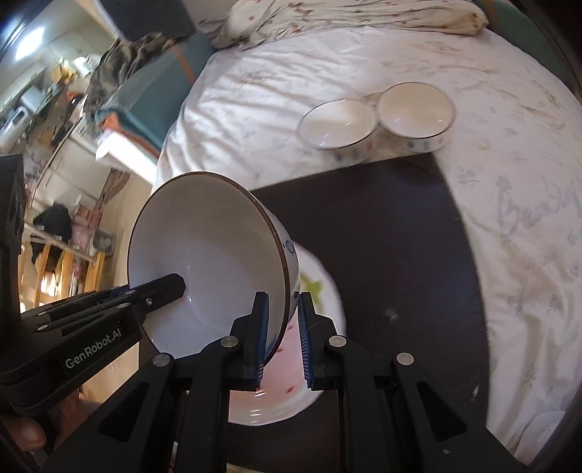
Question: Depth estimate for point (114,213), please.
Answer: Estimated at 61.5 in.

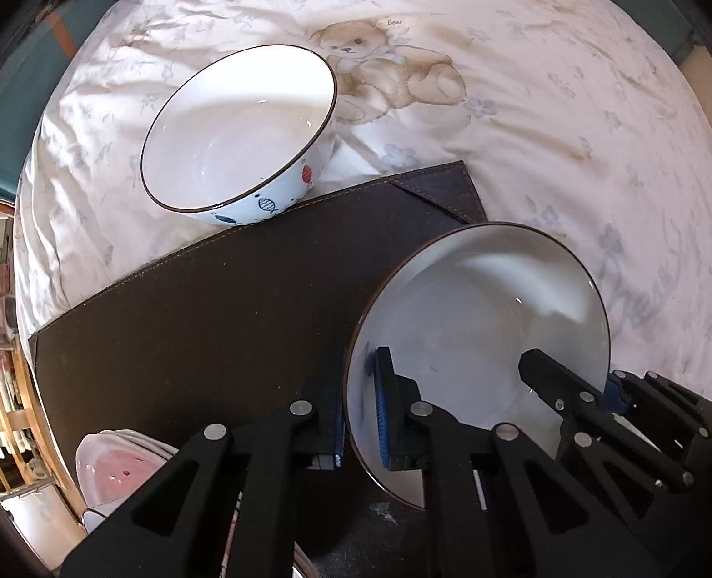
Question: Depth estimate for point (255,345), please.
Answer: Estimated at 5.7 in.

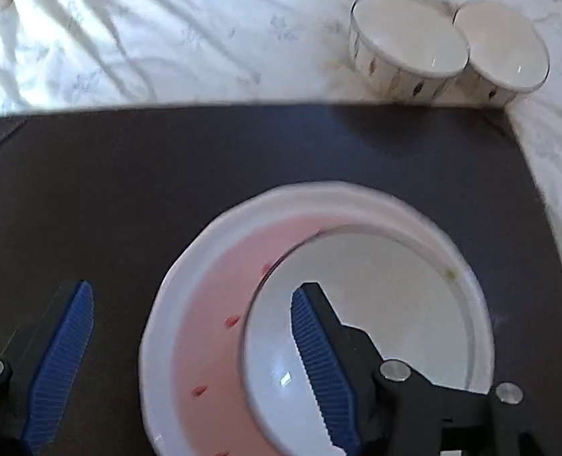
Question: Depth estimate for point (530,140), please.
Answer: Estimated at 14.2 in.

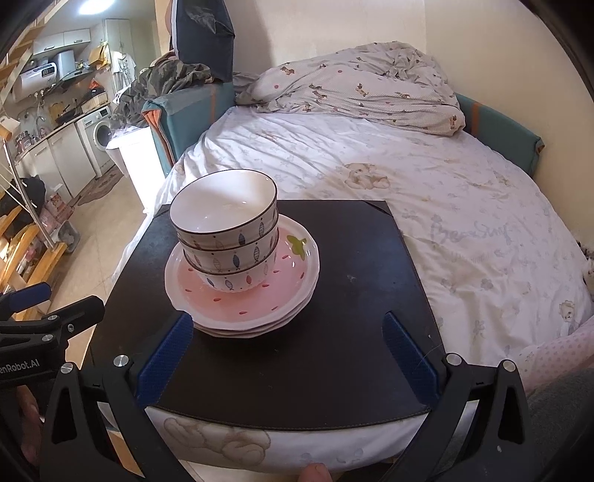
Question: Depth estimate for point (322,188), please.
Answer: Estimated at 18.6 in.

